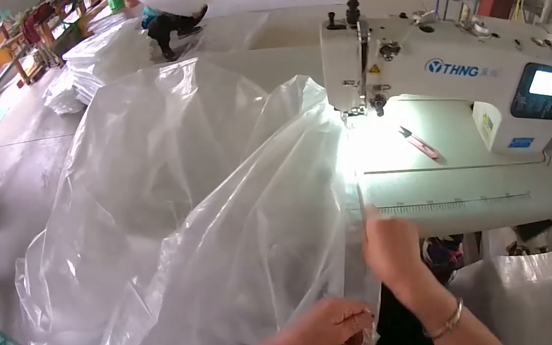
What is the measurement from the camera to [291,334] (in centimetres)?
29.6

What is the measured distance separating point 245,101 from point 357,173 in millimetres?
268

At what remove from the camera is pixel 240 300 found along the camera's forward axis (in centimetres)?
44.2

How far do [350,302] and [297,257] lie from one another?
10.8cm

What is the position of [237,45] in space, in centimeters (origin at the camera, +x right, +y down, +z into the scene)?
(-31.2, -93.4, 209.4)

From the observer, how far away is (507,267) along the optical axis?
59.5 cm

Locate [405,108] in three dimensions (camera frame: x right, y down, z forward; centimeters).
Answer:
(26.2, -13.1, 56.2)

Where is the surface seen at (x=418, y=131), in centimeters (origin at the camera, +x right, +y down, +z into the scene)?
(26.7, -7.6, 51.7)

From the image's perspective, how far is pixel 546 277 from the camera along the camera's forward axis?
1.735 ft

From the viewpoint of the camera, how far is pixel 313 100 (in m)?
0.55

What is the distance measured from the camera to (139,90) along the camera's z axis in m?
0.64

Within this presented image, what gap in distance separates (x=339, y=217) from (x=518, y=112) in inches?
13.17

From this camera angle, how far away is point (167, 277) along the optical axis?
1.234 ft

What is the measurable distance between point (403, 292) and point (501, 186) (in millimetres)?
282

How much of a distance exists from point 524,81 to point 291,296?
1.565 ft

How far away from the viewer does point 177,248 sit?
15.47 inches

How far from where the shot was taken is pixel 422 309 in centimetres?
31.2

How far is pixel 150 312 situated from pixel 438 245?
1.886 feet
